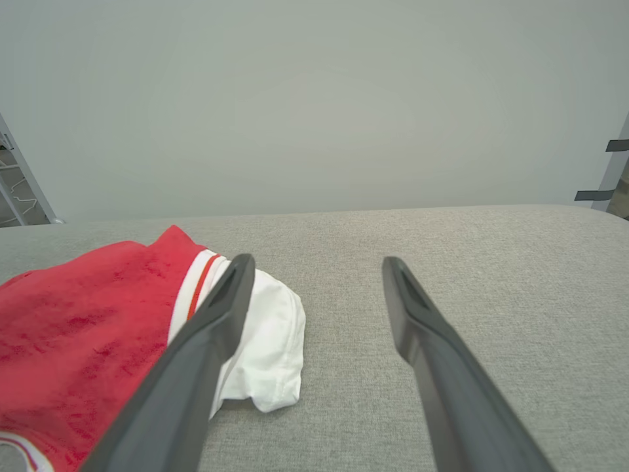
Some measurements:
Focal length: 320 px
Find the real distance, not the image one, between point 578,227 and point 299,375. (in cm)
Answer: 36.3
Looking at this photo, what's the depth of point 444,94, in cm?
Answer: 51.9
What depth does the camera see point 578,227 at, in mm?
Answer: 368
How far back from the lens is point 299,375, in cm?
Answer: 20.9
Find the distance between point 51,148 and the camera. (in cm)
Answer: 67.1
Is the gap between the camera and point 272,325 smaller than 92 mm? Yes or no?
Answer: No
